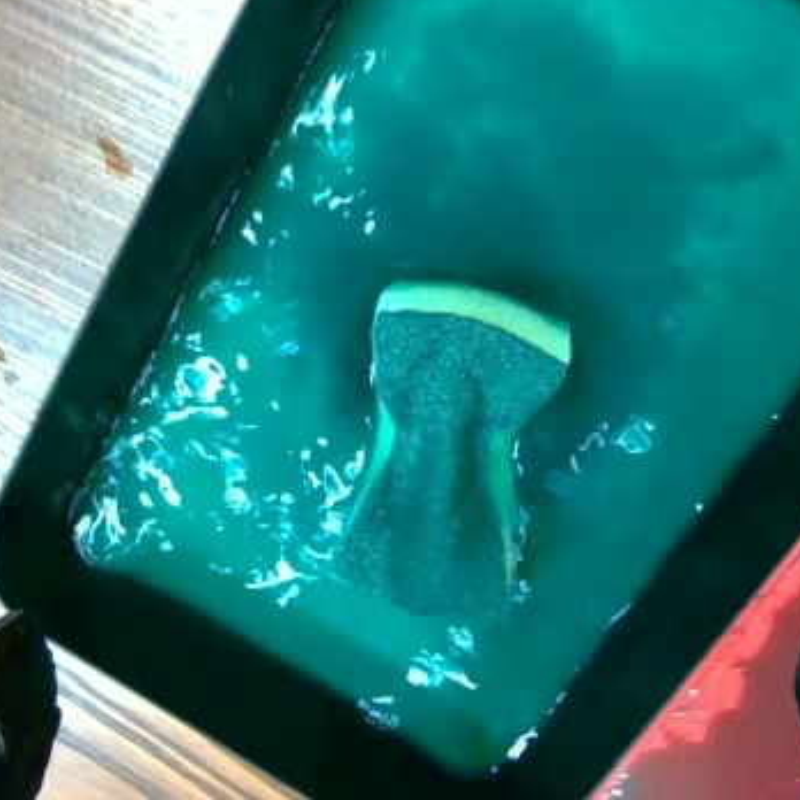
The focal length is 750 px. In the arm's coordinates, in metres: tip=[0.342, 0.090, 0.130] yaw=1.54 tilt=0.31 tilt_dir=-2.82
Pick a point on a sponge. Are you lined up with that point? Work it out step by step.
Sponge: pixel (470, 352)
Where the gripper would land: (471, 441)
Gap right in the picture ≈ 0.000 m
Gap up in the picture ≈ 0.026 m
Picture right, in the arm's axes = (cos(yaw), sin(yaw)) = (cos(1.54), sin(1.54)) = (0.031, 1.000)
Picture up, in the arm's axes = (-sin(yaw), cos(yaw)) = (-1.000, 0.031)
Move = gap right × picture right + gap up × picture up = 0.000 × (0.031, 1.000) + 0.026 × (-1.000, 0.031) = (-0.026, 0.001) m
Goal = tip + move = (0.342, 0.090) + (-0.026, 0.001) = (0.316, 0.091) m
Length of the move = √((-0.026)² + 0.001²) = 0.026 m
Lined up (within 0.02 m)? 0.026 ≥ 0.02, so no
